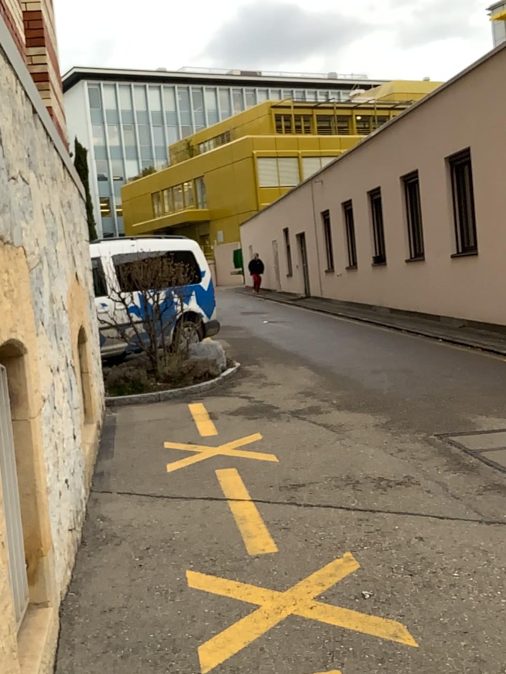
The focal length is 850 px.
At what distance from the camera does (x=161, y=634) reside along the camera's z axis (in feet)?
10.9

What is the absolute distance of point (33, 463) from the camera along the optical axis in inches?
130

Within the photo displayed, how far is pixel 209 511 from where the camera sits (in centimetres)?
493

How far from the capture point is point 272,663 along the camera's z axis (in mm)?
3040

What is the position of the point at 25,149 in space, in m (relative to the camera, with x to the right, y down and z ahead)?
(-1.03, -0.85, 3.82)

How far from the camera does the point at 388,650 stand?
3085 millimetres

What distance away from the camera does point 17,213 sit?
3479mm

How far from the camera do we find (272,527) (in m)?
4.52

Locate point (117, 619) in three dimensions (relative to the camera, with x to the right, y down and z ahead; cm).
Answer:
(-55, 114, 347)

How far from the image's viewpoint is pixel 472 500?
15.7 feet

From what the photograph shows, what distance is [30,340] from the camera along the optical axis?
3385 mm
